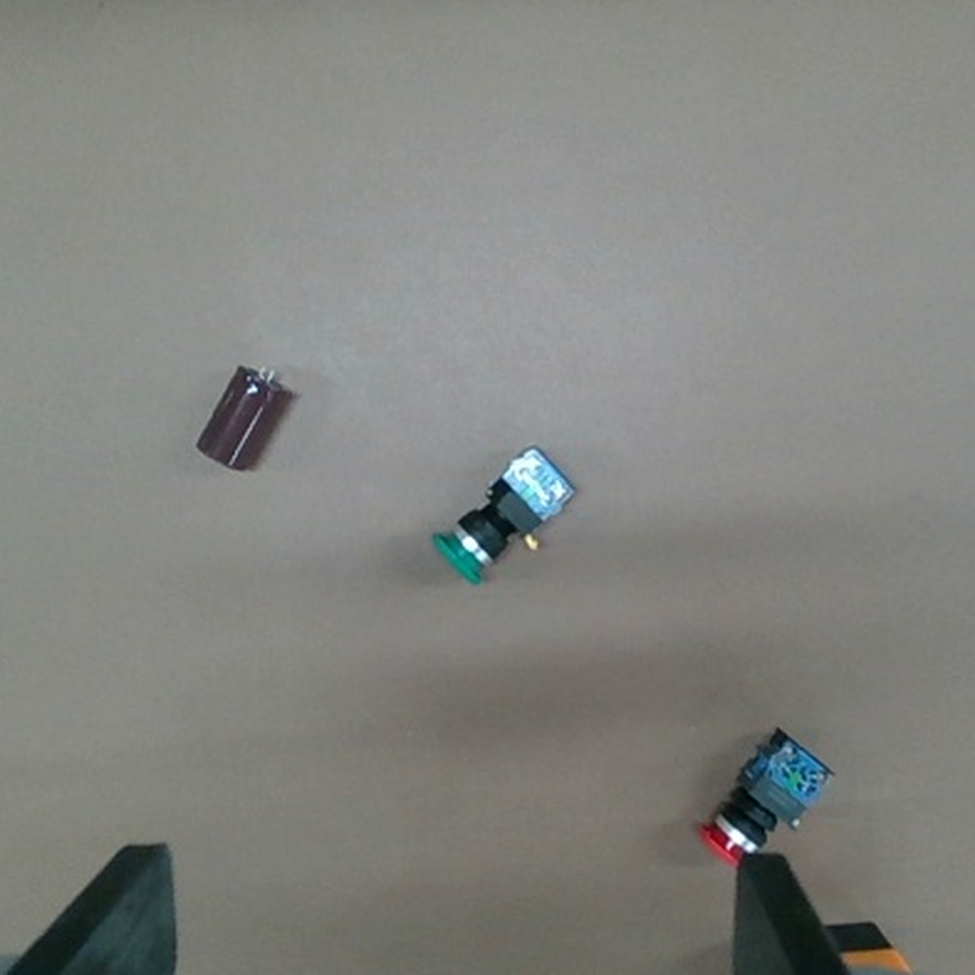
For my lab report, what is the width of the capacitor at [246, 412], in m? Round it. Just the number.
0.03
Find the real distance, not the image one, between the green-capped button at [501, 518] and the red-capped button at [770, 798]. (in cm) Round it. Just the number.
22
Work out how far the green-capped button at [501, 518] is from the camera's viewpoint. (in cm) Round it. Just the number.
52
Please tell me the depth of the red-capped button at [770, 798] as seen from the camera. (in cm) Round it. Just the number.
54
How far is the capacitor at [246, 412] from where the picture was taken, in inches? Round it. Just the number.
20
